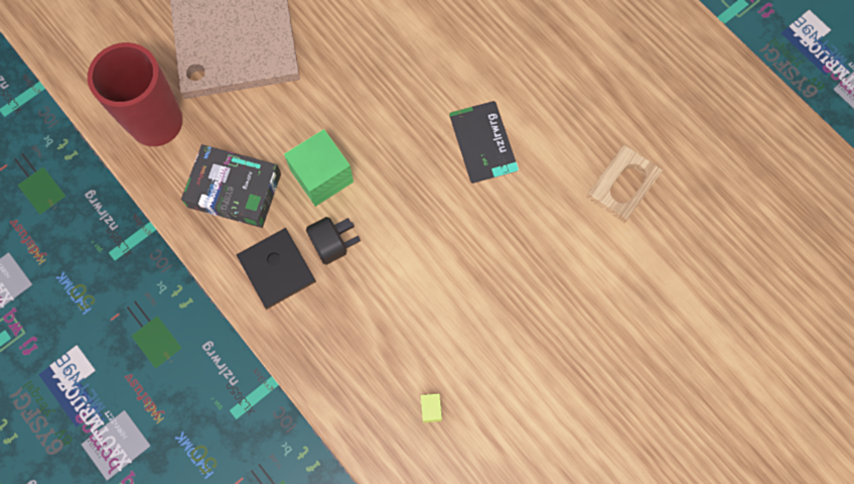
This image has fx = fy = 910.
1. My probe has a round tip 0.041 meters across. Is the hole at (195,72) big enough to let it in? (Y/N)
N.
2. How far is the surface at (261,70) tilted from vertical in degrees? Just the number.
90
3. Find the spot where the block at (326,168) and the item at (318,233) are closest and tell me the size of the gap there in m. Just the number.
0.023
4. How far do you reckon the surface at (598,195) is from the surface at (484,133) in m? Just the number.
0.140
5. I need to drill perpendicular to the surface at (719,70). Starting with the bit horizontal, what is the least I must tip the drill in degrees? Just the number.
90
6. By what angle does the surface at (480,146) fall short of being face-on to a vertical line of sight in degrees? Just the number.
0
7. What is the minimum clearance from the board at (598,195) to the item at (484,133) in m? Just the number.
0.078
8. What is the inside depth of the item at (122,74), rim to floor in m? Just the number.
0.110
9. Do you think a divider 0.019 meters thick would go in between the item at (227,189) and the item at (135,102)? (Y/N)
Y.
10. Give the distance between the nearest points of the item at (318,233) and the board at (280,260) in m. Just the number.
0.015
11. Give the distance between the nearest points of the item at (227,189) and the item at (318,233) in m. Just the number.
0.049
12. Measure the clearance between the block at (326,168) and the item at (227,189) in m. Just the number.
0.010
